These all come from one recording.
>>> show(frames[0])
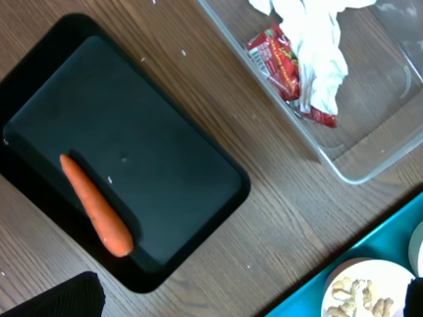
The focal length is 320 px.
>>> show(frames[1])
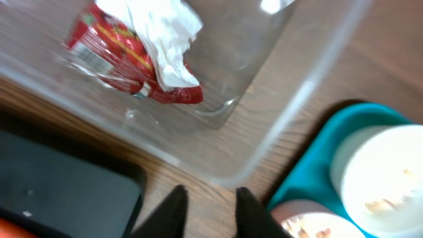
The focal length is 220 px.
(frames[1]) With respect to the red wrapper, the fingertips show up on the right side of the frame.
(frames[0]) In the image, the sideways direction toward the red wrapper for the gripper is right.
